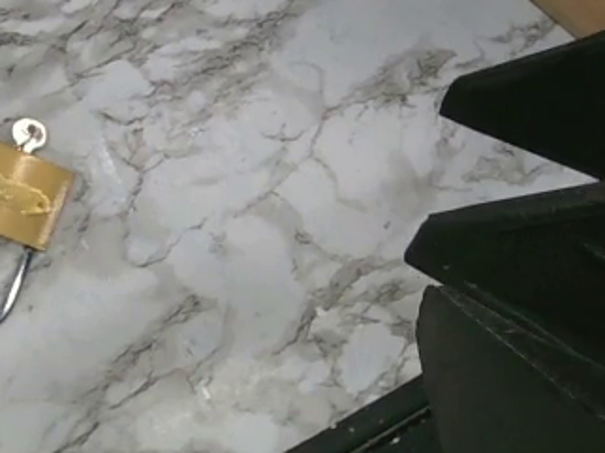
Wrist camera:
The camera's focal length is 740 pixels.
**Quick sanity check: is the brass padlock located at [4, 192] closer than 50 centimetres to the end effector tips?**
yep

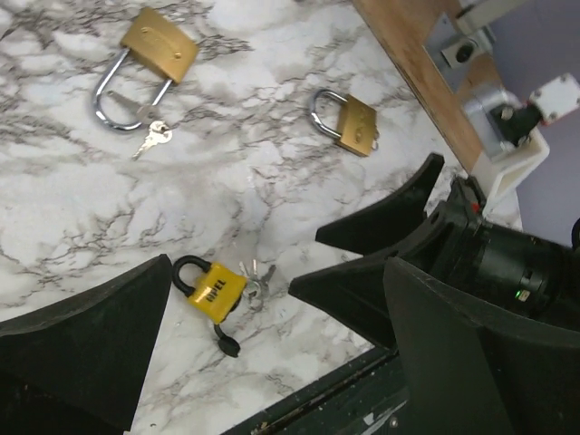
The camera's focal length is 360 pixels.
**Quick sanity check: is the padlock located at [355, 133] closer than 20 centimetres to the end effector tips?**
nope

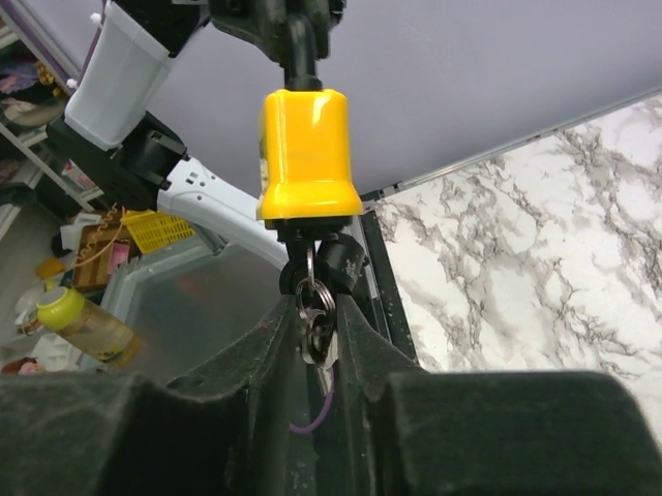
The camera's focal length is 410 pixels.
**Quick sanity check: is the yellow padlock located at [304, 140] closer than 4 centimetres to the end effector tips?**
nope

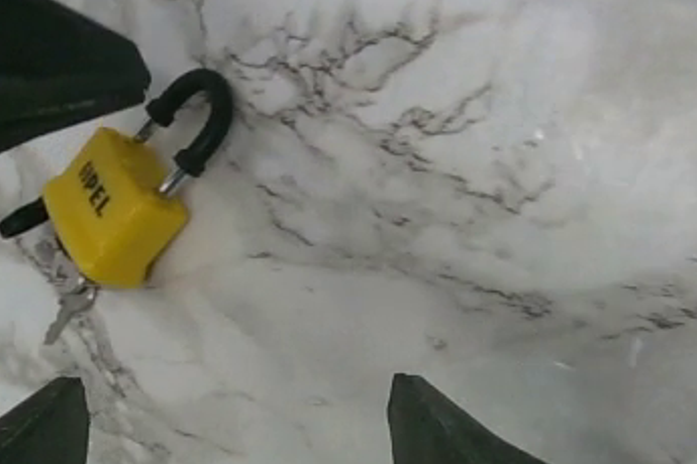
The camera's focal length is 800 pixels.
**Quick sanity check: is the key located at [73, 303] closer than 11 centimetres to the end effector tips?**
nope

